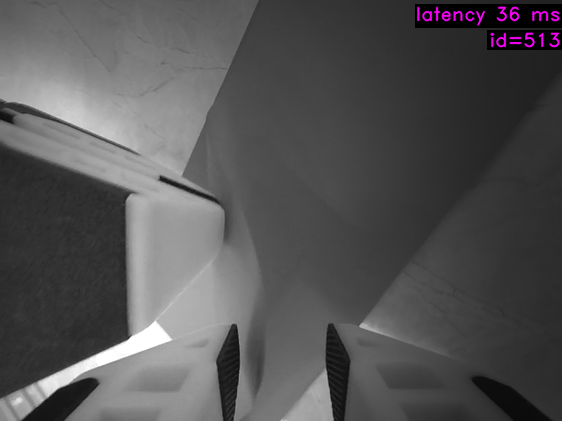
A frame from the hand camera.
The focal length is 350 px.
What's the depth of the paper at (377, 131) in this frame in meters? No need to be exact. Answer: 0.11m.
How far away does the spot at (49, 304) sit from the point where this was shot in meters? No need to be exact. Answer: 0.07m.
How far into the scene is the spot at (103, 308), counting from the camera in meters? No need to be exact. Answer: 0.08m.
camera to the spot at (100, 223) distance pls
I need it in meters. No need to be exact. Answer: 0.07m.
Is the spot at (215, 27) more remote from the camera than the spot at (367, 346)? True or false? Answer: True.
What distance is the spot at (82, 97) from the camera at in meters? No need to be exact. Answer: 0.18m.
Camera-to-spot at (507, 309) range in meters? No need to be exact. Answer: 0.09m.
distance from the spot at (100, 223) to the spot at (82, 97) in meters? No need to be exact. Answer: 0.15m.
